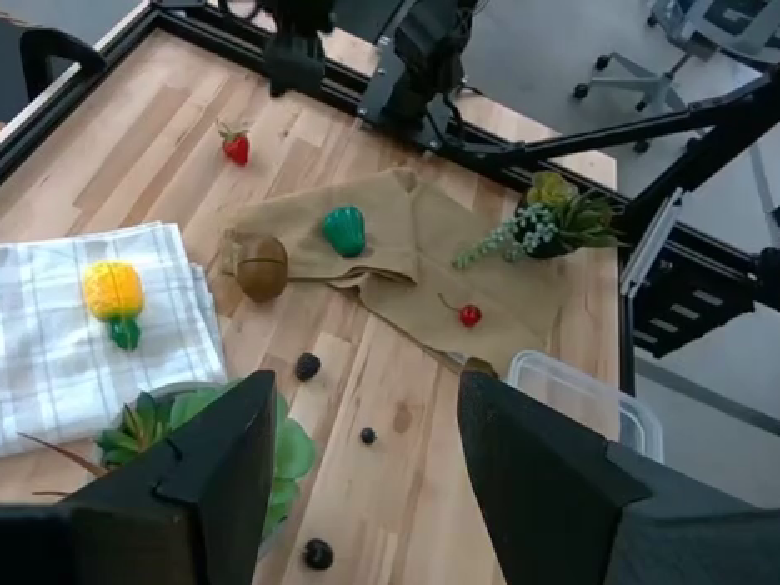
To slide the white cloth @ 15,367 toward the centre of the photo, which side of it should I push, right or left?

left

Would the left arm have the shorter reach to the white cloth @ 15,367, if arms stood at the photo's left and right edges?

yes

